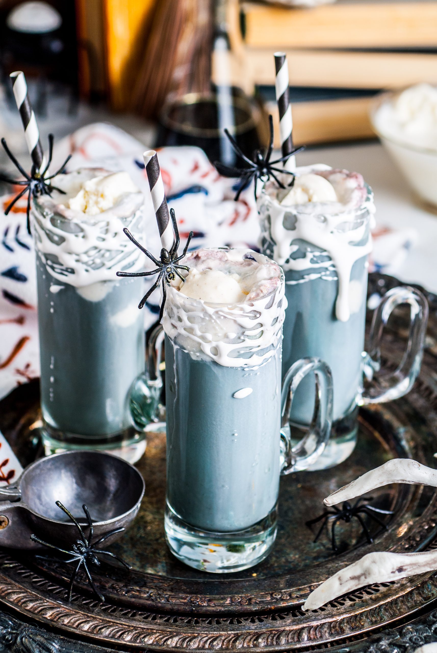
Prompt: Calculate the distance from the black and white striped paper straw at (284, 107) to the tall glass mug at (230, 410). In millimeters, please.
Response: Somewhere around 164 millimeters.

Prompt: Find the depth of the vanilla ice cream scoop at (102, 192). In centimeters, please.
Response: 53.9 centimeters.

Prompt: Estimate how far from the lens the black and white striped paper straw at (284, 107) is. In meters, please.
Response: Close to 0.560 meters.

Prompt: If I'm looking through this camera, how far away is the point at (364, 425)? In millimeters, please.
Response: Estimated at 623 millimeters.

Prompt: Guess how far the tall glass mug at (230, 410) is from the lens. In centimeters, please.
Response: It's about 48.9 centimeters away.

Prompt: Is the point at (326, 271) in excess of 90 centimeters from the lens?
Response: no

